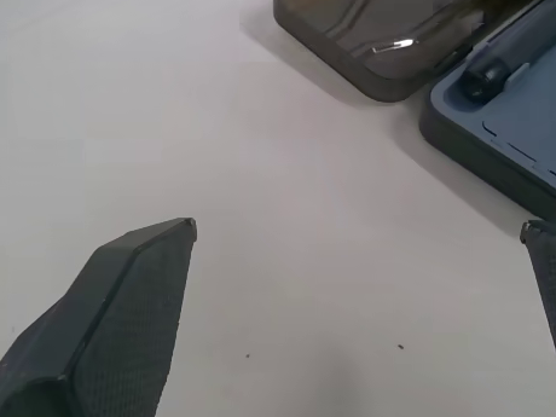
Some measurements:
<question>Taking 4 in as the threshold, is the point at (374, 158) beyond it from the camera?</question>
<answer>Yes</answer>
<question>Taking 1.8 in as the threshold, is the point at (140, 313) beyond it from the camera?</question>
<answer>Yes</answer>
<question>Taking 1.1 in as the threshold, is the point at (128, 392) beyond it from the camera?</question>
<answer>Yes</answer>
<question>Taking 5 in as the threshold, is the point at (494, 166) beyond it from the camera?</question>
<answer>Yes</answer>
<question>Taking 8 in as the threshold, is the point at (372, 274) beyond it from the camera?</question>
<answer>No</answer>
